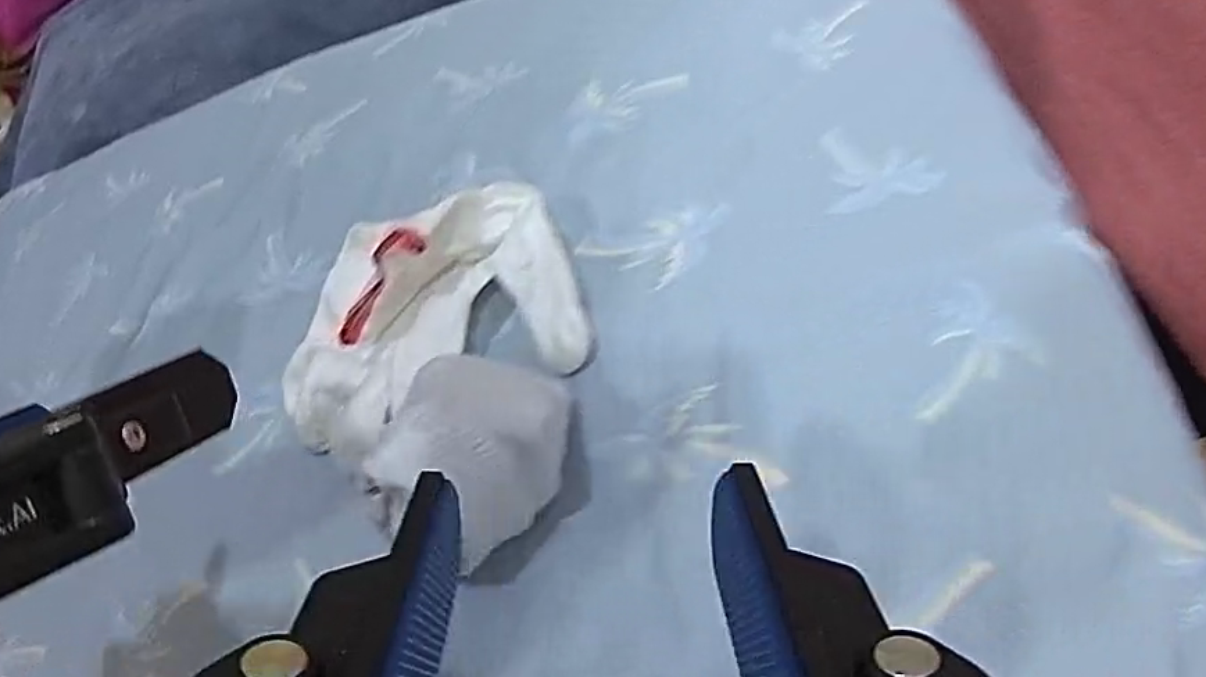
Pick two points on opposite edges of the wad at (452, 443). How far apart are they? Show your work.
Real size ≈ 5.0 cm
Edge pixels: (395, 413), (554, 499)
Size in pixels = √((554 − 395)² + (499 − 413)²) = 181 px
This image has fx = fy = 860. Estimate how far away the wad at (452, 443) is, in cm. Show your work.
Depth = focal length × real size ÷ size in pixels = 860 × 5.0 ÷ 181 = 23.8 cm
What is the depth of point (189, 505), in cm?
30.0
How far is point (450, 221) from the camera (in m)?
0.294
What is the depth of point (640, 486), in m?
0.250
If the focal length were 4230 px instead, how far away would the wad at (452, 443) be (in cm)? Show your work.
Depth = focal length × real size ÷ size in pixels = 4230 × 5.0 ÷ 181 = 116.9 cm
